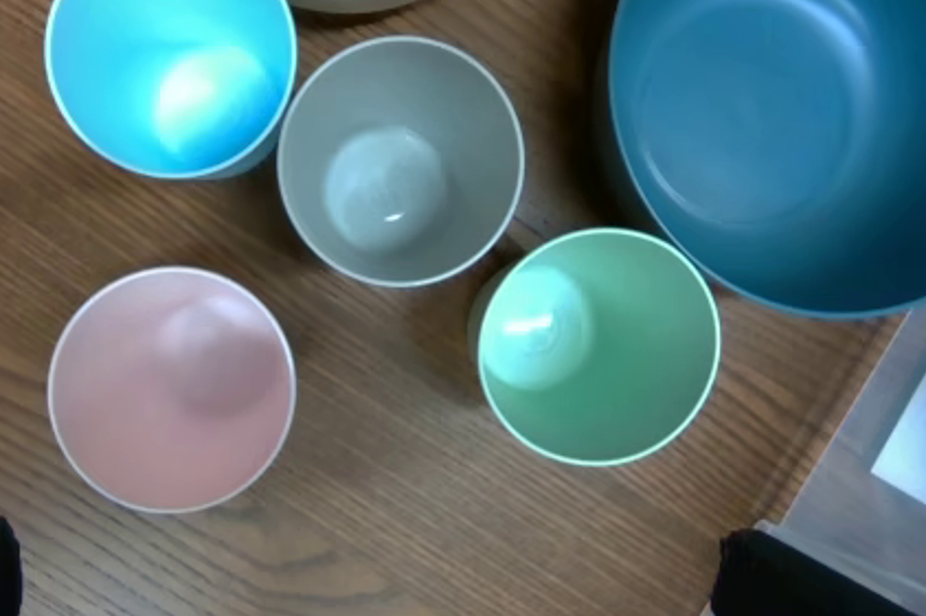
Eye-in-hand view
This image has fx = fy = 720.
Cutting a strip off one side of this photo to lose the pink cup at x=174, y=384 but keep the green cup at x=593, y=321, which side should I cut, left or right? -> left
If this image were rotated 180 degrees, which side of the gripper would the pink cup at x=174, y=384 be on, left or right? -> right
